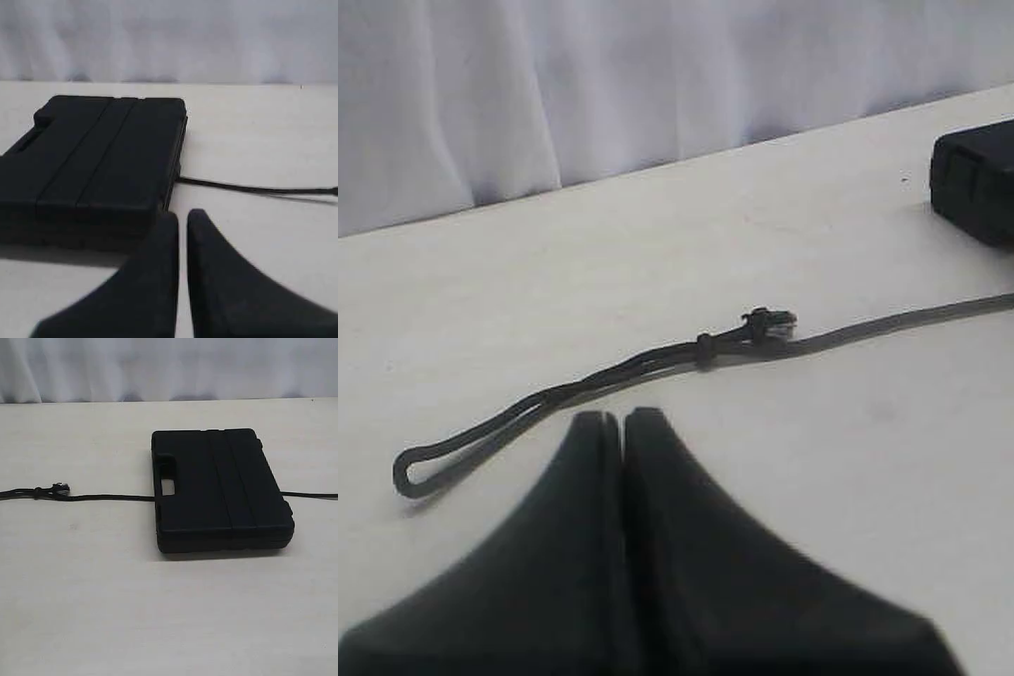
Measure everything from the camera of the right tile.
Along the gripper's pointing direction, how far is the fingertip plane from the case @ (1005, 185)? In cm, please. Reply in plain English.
The forward offset of the case @ (1005, 185) from the gripper's fingertips along the gripper's pointing direction is 34 cm.
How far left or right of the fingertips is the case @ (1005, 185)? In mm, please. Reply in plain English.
The left-right offset of the case @ (1005, 185) with respect to the end effector is 246 mm right.
